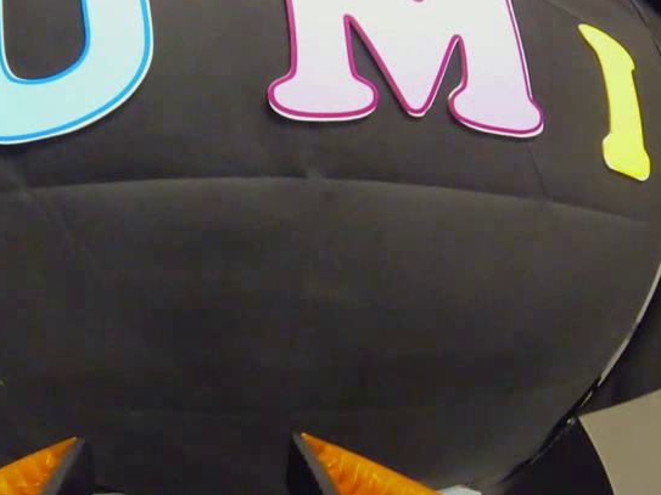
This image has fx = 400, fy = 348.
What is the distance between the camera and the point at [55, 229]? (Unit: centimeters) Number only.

37.5

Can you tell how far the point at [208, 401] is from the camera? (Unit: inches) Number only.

19.8

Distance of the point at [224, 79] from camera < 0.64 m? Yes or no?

Yes

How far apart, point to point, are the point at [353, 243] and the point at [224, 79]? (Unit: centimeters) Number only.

24.7

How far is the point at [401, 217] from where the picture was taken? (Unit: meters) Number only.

0.461

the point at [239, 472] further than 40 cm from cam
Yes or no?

Yes

